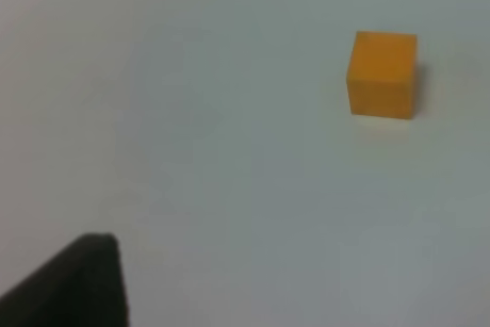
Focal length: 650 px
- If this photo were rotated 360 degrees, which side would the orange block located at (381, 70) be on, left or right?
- Right
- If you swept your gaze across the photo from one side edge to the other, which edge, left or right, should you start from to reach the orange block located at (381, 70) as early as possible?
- Right
